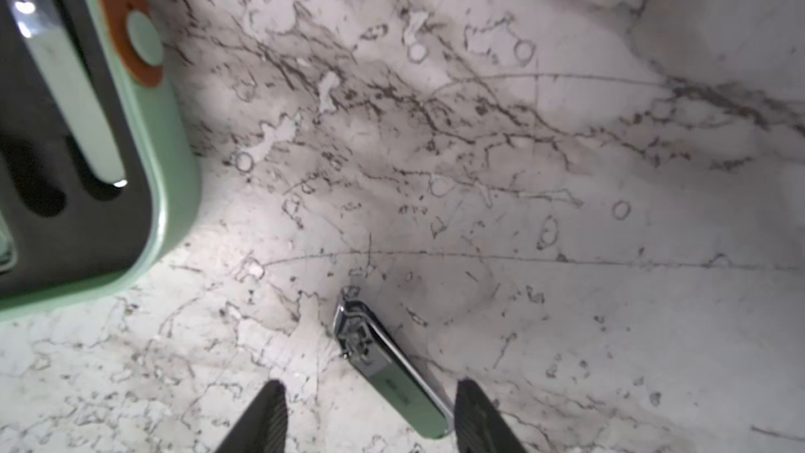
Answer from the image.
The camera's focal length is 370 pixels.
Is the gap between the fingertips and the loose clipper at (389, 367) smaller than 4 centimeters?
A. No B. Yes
B.
